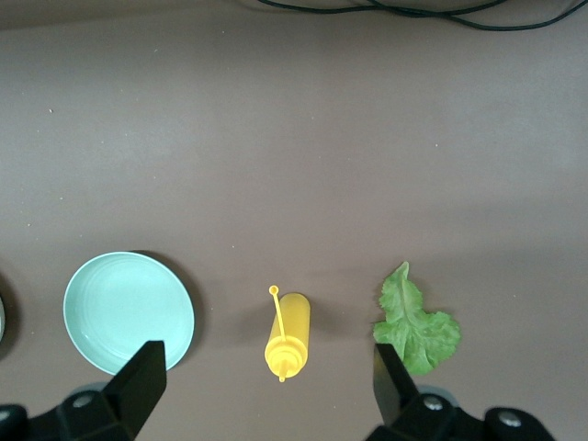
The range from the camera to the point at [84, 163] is 51.5 centimeters.
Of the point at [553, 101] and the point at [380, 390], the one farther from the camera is the point at [553, 101].
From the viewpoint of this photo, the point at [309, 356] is 54.1 centimeters away.
